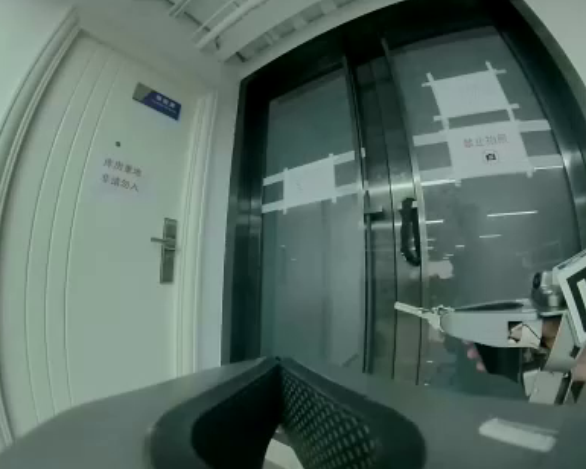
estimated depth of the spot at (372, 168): 40.7 in
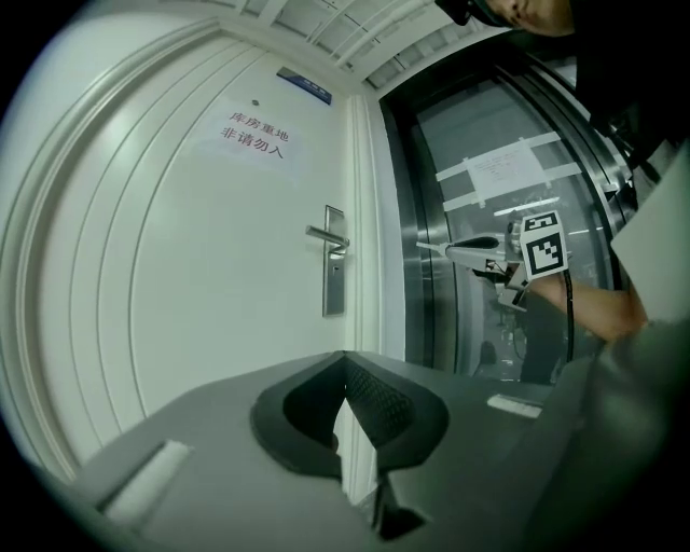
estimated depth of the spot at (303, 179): 17.4 in
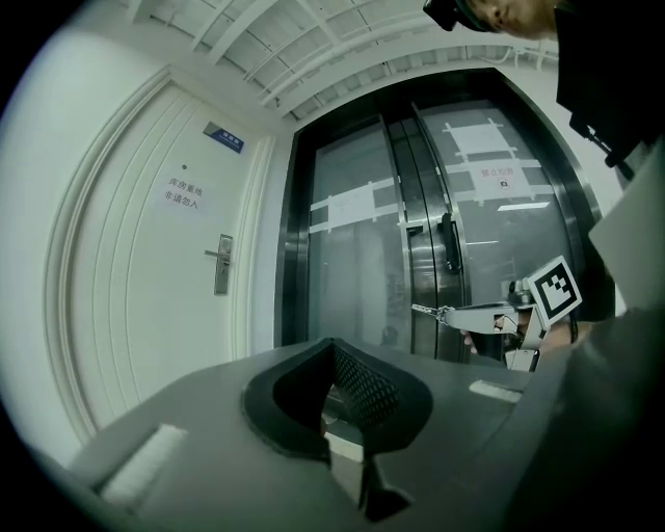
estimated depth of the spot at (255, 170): 36.9 in
